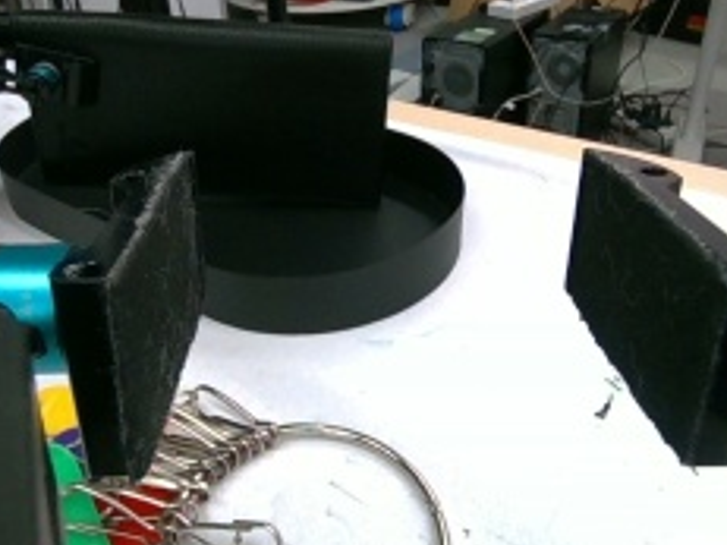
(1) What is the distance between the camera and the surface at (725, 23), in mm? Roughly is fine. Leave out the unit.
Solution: 1531
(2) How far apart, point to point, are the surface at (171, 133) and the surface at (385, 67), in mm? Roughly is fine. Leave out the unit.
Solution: 116
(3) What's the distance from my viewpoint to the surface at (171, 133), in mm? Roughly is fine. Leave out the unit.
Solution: 347
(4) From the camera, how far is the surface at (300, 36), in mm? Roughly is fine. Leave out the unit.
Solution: 318
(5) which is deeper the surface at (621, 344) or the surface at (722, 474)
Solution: surface at (722, 474)
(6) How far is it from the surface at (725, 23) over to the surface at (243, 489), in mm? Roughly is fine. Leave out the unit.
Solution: 1677
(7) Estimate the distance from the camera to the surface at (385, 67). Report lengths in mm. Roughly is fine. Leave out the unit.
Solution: 323
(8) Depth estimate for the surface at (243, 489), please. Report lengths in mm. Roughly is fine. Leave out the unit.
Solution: 226
